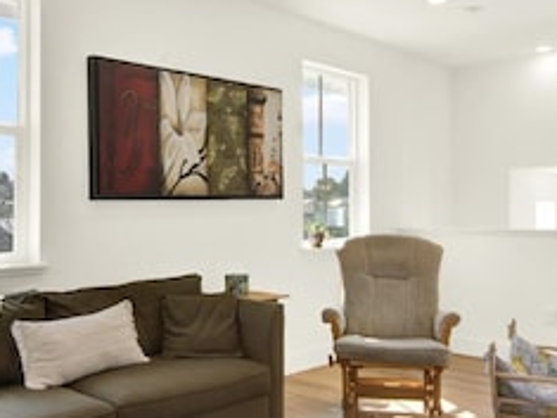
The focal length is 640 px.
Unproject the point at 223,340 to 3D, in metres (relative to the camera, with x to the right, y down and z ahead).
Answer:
(-0.30, 0.70, 3.37)

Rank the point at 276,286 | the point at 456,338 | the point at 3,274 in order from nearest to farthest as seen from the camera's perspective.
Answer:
1. the point at 3,274
2. the point at 276,286
3. the point at 456,338

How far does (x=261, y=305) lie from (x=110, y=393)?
1000 mm

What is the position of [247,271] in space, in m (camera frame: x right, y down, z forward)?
(-0.23, 0.45, 4.48)

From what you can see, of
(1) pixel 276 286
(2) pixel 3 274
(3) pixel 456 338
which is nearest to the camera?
(2) pixel 3 274

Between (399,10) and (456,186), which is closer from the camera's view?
(399,10)

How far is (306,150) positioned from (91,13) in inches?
85.8

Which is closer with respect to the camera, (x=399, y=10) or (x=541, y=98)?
(x=399, y=10)

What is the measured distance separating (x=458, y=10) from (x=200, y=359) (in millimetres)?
3278

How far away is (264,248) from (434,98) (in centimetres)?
288

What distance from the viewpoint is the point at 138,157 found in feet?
12.2

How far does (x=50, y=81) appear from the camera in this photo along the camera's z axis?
3.38 metres

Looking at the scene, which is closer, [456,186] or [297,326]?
[297,326]

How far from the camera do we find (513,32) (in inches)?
214

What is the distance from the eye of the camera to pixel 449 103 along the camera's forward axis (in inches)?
264

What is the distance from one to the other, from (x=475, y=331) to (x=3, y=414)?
429 cm

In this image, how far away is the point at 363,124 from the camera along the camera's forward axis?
5.64 m

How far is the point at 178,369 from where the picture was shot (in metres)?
3.02

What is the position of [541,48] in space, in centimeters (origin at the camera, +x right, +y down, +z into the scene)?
(239, -146, 595)

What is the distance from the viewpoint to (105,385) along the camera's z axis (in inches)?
107

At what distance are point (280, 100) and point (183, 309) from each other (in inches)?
76.8

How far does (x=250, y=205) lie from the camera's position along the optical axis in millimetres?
4512

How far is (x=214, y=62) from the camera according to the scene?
4.27 metres
